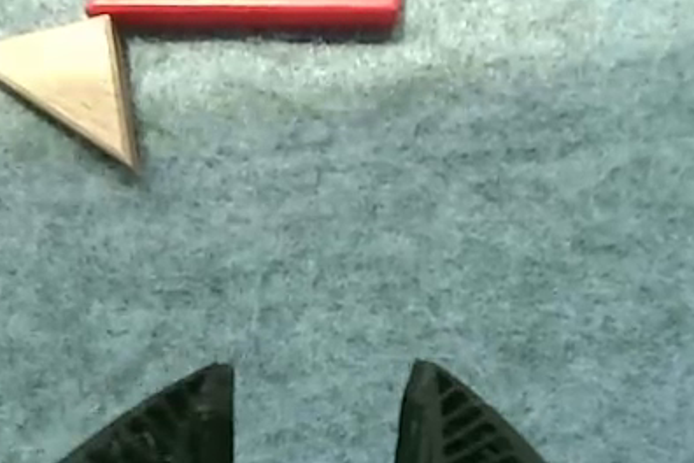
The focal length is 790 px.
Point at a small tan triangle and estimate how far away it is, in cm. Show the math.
Location: (67, 71)
Endpoints: (48, 112), (108, 19)
Size in the image = √((108 − 48)² + (112 − 19)²) = 111 px
Physical size ≈ 2.4 cm
Distance from the camera = focal length × physical size / size in the image = 790 × 2.4 / 111 = 17.1 cm
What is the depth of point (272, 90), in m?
0.18
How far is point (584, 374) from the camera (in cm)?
16.2
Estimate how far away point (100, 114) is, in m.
0.17
